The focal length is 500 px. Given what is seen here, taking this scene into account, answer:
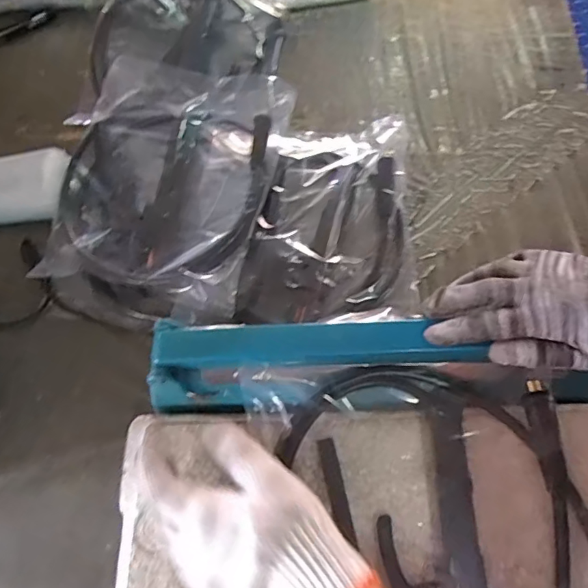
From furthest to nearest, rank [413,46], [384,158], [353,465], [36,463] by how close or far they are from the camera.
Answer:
[413,46]
[384,158]
[36,463]
[353,465]

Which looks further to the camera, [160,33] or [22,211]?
[160,33]

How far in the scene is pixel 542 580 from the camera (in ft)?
1.167

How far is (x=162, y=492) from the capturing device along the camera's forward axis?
312mm

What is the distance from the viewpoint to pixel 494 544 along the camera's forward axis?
14.50 inches

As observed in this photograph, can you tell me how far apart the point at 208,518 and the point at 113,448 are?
0.707 feet

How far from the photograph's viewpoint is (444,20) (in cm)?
69.9

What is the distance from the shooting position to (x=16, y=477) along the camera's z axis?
468mm

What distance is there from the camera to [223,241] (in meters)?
0.512

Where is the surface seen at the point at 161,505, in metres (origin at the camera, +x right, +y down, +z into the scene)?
(-0.082, 0.131, 0.308)

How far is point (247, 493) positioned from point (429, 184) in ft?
1.371

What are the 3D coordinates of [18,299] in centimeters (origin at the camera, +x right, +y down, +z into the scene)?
(-30.4, 0.6, 55.1)

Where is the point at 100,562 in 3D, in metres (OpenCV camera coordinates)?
(-0.168, 0.233, 0.434)

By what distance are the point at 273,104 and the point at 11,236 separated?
345mm

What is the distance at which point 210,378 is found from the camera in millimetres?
427

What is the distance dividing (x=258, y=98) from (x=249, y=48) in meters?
0.127

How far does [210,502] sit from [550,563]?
9.90 inches

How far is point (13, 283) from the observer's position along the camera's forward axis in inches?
22.08

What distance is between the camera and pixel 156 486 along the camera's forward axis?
0.315m

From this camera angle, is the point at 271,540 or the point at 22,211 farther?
the point at 22,211

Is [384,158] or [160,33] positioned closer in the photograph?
[384,158]

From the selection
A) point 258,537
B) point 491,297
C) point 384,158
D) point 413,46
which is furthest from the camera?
point 413,46

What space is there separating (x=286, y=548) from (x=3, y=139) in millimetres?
628
